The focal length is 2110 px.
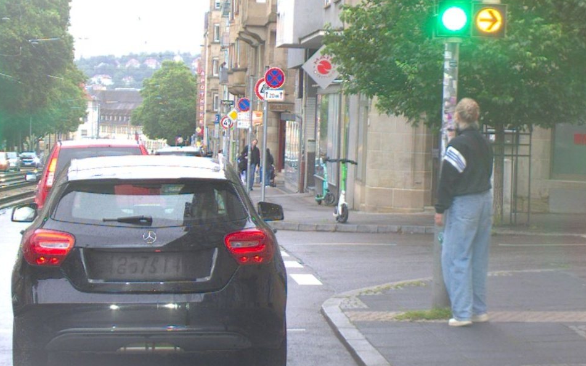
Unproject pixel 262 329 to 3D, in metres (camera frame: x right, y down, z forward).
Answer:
(-0.19, 0.89, 12.83)

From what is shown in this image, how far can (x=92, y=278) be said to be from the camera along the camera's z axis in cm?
1284

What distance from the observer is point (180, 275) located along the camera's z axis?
1280 centimetres

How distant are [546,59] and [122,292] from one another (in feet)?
73.9

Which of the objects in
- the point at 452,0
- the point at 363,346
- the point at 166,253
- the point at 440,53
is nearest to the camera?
the point at 166,253

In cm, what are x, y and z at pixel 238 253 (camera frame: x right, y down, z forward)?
(-34, 43, 1291)

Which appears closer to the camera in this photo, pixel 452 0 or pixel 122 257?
pixel 122 257

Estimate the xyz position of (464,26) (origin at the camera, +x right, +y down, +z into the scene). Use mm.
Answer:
(2920, -2650, 36006)

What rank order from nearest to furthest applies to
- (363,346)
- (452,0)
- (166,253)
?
(166,253) → (363,346) → (452,0)

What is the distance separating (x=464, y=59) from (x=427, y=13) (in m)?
1.27

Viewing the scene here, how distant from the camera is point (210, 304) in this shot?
12767 mm

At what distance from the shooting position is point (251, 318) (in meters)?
12.8

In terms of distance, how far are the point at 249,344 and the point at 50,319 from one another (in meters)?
1.22

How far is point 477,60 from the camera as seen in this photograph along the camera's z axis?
34755 mm

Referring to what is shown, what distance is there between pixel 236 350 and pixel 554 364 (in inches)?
85.0

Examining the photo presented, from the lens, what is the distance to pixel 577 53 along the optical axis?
3603 centimetres

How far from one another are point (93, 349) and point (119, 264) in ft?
2.00

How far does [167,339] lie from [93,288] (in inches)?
21.7

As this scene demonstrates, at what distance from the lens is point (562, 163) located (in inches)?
1654

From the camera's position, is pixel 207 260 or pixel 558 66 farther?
pixel 558 66

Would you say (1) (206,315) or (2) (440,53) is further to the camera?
(2) (440,53)

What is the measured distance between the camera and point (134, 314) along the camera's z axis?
41.8 feet

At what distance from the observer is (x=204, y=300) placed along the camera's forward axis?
12.8 metres
